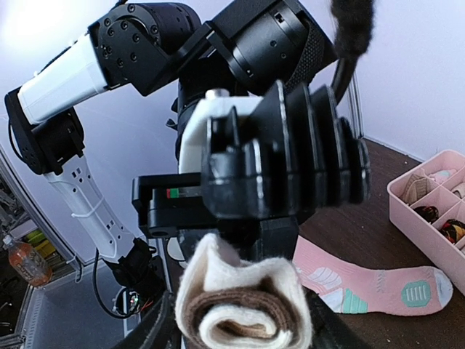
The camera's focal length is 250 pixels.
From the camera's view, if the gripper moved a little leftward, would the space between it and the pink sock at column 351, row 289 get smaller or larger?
larger
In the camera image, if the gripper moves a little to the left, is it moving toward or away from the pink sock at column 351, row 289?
away from
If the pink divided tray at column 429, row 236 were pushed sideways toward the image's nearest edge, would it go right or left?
right
